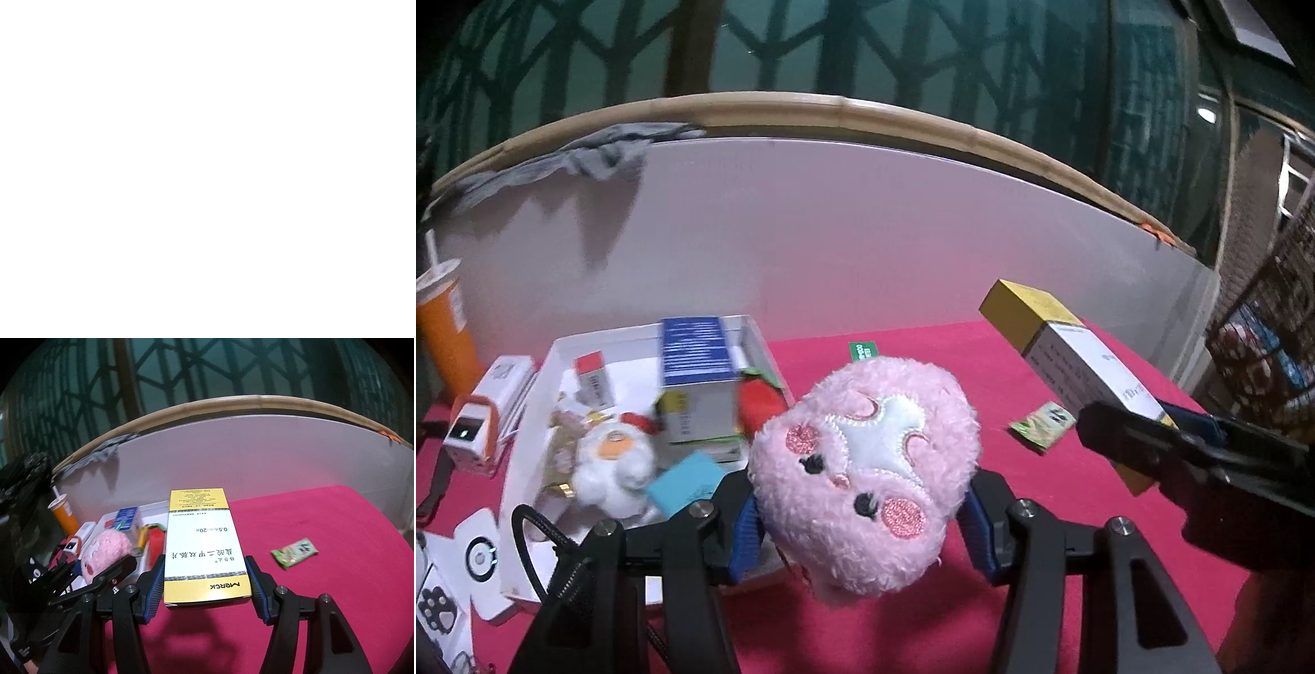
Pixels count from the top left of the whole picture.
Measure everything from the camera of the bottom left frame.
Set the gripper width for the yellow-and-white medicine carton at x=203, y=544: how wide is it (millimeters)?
52 millimeters
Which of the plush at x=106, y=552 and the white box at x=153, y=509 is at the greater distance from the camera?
the white box
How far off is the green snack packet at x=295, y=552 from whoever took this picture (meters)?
0.26 meters
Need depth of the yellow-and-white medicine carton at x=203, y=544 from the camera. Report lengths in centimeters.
11 centimeters
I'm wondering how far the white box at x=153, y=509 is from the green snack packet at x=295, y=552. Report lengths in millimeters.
406 millimeters
